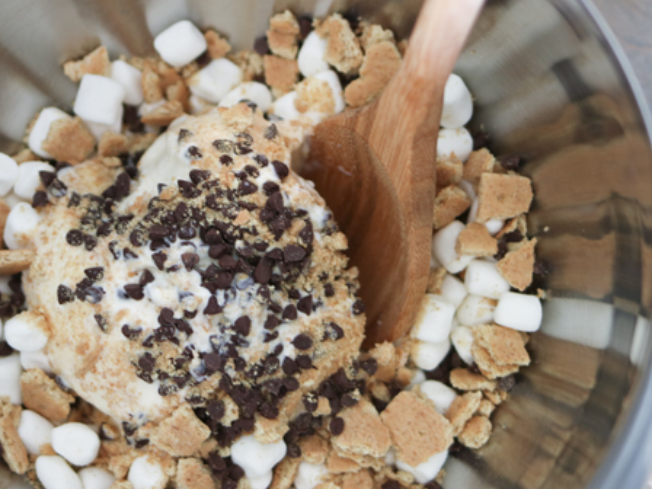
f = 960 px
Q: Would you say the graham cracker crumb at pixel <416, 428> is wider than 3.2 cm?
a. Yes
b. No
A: b.
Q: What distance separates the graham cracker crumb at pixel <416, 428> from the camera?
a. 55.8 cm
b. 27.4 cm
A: b.
